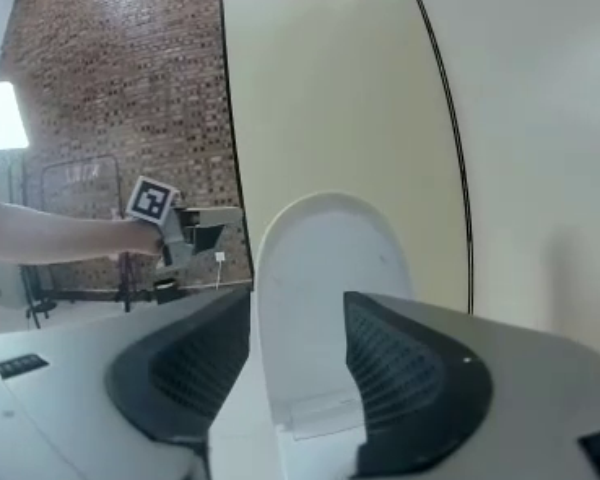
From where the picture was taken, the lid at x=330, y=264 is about 574 millimetres away.
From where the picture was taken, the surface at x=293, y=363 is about 564 millimetres away.
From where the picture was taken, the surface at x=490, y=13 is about 448 millimetres away.
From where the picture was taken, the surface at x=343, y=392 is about 570 millimetres away.
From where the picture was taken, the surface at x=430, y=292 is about 972 millimetres away.
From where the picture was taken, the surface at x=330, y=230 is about 567 millimetres away.
